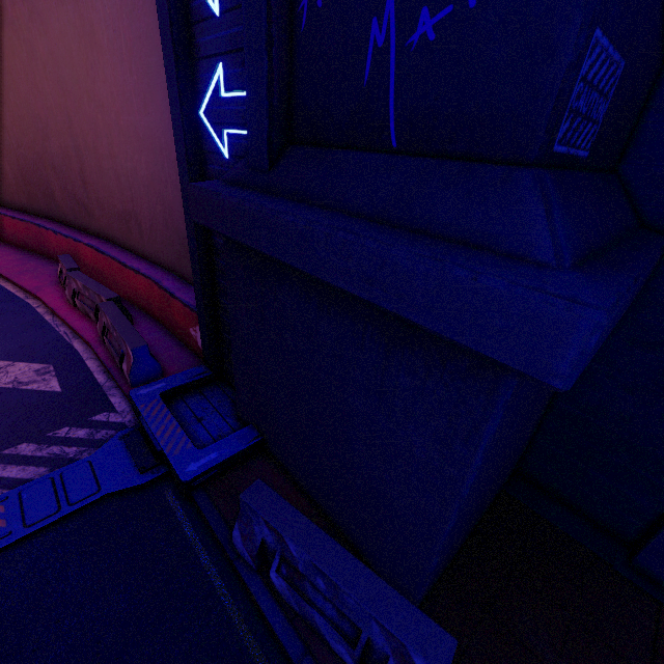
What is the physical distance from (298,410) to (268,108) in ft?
11.2

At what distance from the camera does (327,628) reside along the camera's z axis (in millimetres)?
3297

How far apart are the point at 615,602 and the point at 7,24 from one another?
17949 millimetres

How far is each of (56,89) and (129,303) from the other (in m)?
6.10

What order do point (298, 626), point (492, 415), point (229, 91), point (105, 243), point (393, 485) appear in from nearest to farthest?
1. point (492, 415)
2. point (393, 485)
3. point (298, 626)
4. point (229, 91)
5. point (105, 243)

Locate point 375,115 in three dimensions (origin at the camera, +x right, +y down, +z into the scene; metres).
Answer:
(0.36, -1.82, 2.79)

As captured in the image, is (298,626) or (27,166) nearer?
(298,626)

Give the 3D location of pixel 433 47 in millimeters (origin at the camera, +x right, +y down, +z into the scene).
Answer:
(705, -1985, 2314)

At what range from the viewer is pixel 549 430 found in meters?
4.92

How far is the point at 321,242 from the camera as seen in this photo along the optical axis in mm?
2670

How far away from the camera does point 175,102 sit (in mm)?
4656

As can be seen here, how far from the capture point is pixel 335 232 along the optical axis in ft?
8.31

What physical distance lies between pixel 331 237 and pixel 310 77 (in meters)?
1.81

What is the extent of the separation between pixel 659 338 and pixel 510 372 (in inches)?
119

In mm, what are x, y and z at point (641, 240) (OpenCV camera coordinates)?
(2733, -810, 2930)

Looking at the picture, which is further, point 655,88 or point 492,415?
point 655,88

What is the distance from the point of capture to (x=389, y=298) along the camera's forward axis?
2.32 meters

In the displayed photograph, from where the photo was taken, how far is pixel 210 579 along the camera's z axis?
4020 mm

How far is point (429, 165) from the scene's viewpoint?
8.21 feet

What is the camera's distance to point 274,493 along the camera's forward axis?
3.90 m

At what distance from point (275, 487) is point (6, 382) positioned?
6.16m

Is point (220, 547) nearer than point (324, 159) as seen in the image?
No

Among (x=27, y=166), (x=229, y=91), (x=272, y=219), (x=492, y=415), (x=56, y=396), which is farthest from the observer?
(x=27, y=166)
